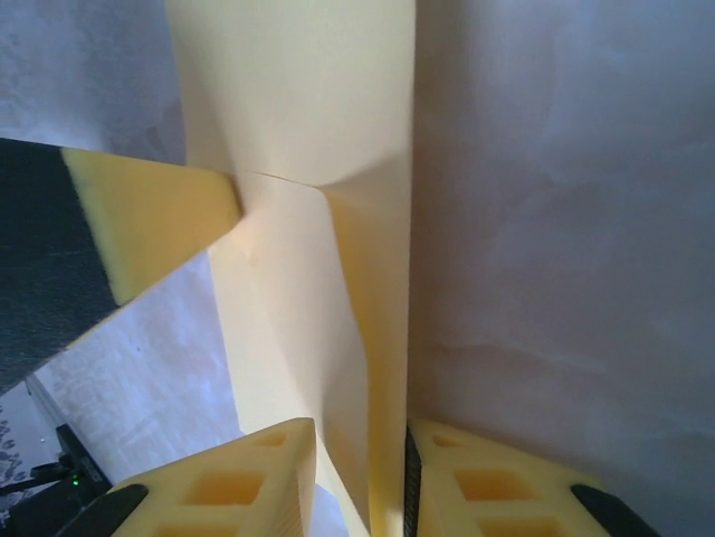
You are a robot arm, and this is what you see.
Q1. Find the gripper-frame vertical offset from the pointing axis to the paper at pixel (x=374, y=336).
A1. Up: 2.0 cm.

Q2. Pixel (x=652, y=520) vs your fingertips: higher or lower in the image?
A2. Lower.

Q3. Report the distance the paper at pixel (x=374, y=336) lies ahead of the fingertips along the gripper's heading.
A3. 0.9 cm.

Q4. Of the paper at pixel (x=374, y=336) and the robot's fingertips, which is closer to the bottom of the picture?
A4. The robot's fingertips.

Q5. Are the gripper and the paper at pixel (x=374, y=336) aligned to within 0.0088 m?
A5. No.

